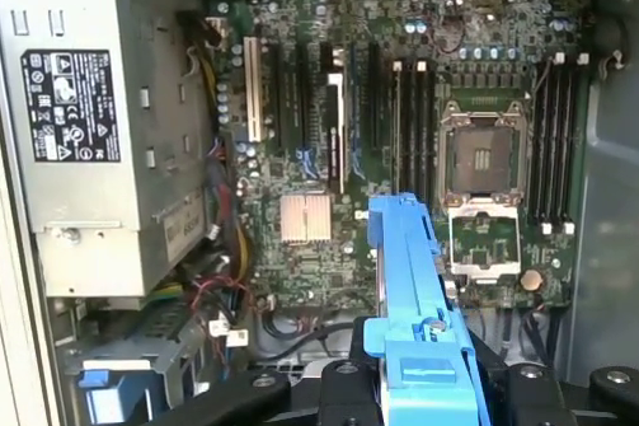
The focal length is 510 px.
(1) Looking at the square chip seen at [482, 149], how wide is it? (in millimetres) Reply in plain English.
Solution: The square chip seen at [482, 149] is approximately 52 millimetres in width.
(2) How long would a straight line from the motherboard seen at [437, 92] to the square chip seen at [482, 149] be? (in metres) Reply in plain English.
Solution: The estimated distance from the square chip seen at [482, 149] to the motherboard seen at [437, 92] is 0.065 metres.
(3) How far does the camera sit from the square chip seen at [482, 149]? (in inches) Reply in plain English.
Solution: From the viewpoint of this photo, the square chip seen at [482, 149] is 17.7 inches away.
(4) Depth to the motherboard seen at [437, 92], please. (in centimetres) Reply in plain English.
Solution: The estimated depth of the motherboard seen at [437, 92] from the camera is 43.8 centimetres.
